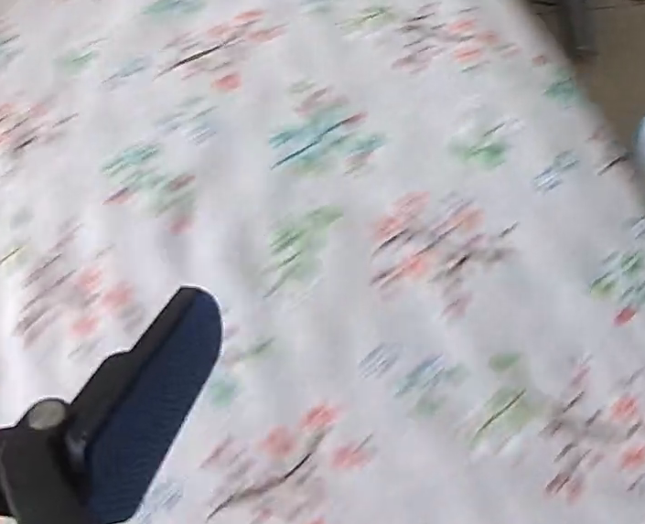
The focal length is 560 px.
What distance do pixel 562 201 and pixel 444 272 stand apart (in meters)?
0.062

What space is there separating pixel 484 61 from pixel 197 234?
15.9 cm

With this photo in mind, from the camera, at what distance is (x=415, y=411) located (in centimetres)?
19.8

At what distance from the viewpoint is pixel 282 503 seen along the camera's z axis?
7.47 inches

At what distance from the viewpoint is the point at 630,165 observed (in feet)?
0.771

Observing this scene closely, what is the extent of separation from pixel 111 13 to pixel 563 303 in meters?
0.276

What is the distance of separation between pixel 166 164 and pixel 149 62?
6.3 cm

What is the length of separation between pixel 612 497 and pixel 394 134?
0.176 metres

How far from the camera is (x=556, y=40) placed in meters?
0.657

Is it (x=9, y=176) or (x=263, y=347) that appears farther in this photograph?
(x=9, y=176)

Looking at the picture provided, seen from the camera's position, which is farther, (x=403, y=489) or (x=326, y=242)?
(x=326, y=242)

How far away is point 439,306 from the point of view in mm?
212

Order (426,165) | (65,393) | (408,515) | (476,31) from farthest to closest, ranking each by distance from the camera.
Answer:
(476,31) → (426,165) → (65,393) → (408,515)

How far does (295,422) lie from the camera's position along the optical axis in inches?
7.90

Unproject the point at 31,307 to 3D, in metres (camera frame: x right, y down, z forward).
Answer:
(-0.128, 0.026, 0.223)

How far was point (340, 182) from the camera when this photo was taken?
235 millimetres

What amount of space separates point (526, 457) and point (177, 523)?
0.129 meters

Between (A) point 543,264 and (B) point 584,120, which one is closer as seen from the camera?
(A) point 543,264

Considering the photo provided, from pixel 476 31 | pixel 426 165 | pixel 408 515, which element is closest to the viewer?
pixel 408 515

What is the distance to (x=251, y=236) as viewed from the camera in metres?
0.229

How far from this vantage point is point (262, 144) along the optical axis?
24.5 cm

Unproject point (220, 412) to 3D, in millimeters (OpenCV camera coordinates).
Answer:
(-40, 57, 204)

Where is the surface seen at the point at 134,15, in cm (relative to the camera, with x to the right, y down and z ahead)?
(-11.1, -12.8, 28.0)
